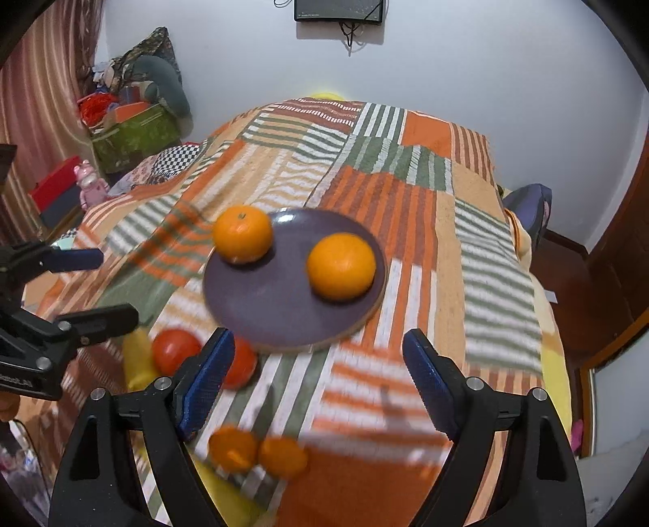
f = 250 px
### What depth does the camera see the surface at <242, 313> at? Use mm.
about 231 mm

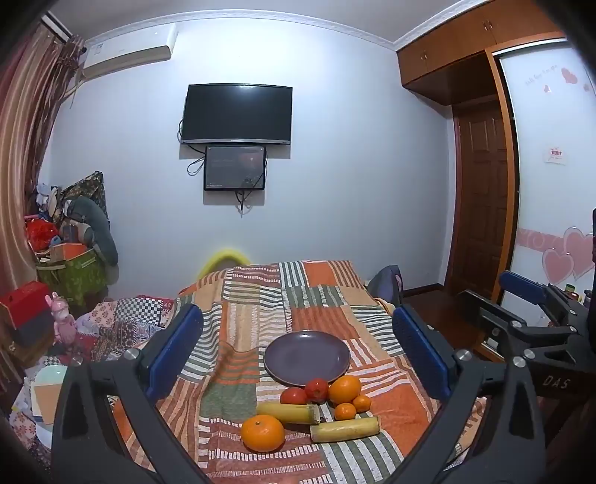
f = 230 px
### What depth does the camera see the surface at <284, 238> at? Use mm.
about 1604 mm

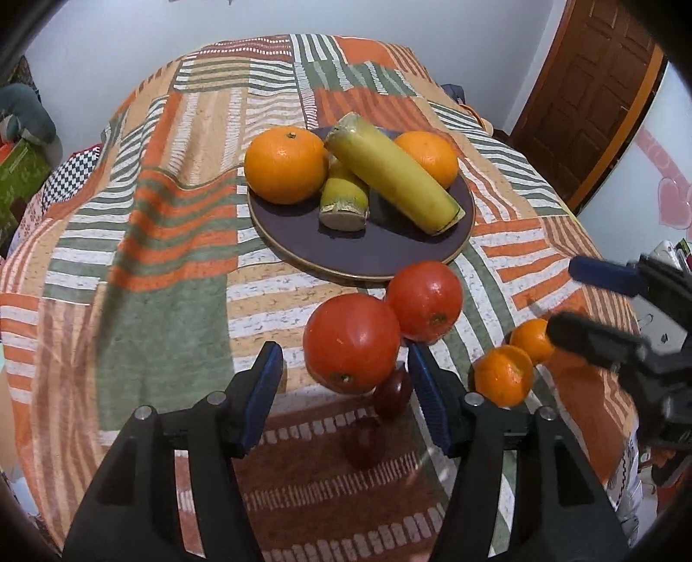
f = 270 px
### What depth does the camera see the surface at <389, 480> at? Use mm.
about 106 mm

